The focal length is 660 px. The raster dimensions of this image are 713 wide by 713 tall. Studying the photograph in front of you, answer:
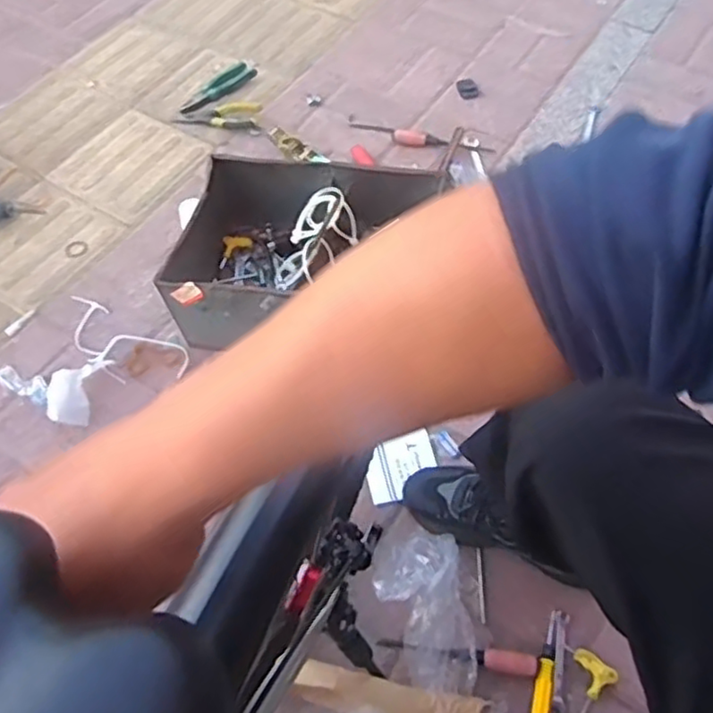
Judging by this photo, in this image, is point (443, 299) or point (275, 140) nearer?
point (443, 299)

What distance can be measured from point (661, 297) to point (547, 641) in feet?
2.43

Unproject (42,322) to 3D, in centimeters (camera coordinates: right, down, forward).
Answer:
(-52.5, -5.7, 111.6)

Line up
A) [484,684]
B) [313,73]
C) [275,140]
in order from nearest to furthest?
[484,684] < [275,140] < [313,73]

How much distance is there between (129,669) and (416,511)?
2.360ft

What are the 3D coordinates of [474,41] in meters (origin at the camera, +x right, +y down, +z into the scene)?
(0.263, -0.699, 1.445)

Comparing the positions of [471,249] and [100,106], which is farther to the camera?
[100,106]

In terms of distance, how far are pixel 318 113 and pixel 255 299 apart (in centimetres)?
59.6

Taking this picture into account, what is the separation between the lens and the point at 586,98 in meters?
1.33

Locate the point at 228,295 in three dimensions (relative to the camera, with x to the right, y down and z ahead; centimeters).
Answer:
(-18.1, -8.7, 94.1)

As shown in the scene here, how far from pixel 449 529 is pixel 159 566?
65.1 centimetres

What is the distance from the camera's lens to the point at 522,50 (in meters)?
1.41

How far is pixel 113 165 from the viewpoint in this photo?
128.9 cm

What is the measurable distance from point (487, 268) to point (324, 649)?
0.61 metres

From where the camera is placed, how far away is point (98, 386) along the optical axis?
104.9 cm

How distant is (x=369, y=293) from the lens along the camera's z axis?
239 millimetres

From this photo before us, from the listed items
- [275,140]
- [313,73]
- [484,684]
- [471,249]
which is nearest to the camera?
[471,249]

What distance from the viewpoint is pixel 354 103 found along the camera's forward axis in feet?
4.47

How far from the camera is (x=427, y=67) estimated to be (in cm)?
141.8

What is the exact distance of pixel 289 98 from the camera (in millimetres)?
1387

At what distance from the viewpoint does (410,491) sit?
90.9 cm

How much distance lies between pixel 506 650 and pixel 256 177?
79.0 centimetres
